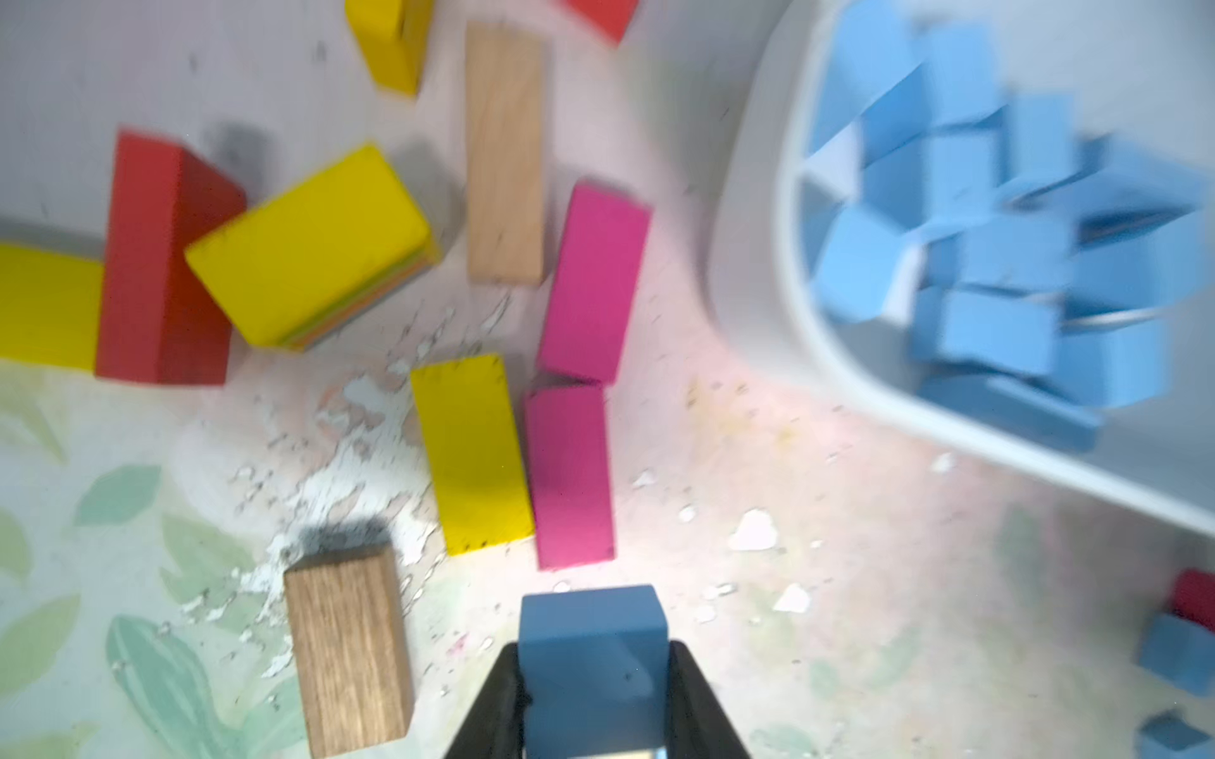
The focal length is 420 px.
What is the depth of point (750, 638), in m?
0.18
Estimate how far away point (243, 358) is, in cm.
14.1
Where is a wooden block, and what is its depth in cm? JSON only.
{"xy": [343, 589], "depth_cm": 13.7}
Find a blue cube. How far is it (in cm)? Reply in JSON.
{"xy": [592, 636], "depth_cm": 8.3}
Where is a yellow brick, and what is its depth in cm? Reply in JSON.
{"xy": [462, 393], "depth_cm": 14.2}
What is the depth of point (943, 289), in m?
0.17
